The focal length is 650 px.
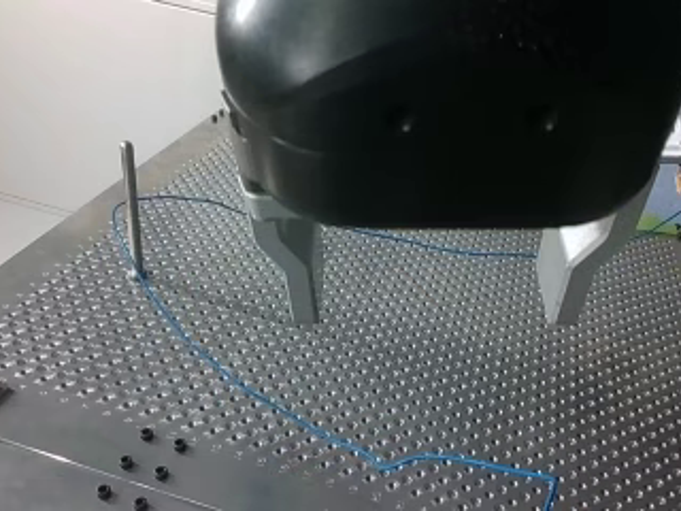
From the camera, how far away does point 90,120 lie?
1.801 meters

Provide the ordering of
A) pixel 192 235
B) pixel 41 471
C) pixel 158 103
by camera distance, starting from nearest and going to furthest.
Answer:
pixel 41 471
pixel 192 235
pixel 158 103

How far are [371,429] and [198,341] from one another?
0.196 metres

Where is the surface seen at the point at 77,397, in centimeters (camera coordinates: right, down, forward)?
(-22.6, 12.3, 57.5)

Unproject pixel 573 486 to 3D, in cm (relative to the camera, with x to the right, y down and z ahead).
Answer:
(20.5, 20.3, 55.2)

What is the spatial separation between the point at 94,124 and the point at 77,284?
122.3cm

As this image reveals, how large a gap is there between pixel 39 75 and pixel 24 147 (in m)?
0.246

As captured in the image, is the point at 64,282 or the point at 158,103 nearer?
the point at 64,282

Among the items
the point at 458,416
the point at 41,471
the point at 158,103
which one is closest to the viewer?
the point at 41,471

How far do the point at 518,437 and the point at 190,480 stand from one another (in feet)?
0.963

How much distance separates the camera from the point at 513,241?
0.893 metres

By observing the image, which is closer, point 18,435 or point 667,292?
point 18,435

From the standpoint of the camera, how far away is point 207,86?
1.641 m

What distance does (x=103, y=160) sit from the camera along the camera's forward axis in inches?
73.09

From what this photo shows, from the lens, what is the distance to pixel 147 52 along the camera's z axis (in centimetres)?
164.0

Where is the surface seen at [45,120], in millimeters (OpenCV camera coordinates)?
(-801, -367, 1845)

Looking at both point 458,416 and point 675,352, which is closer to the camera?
point 458,416

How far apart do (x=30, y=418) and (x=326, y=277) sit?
340 millimetres

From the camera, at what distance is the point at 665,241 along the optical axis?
0.952 m

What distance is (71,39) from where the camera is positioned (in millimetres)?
1689

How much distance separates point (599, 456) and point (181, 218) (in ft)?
1.837

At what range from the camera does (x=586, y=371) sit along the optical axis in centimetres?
68.2

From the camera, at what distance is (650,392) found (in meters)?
0.665
